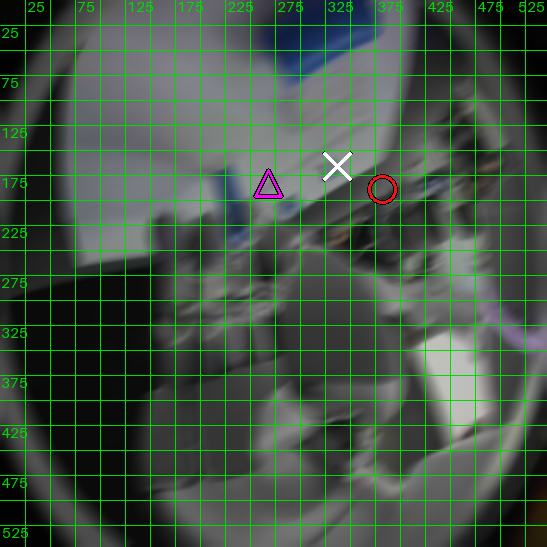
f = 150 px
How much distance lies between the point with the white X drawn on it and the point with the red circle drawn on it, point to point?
17.1 inches
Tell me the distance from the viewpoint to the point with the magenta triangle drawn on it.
7.7 inches
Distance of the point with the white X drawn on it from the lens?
8.4 inches
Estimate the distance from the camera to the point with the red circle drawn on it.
18.6 inches
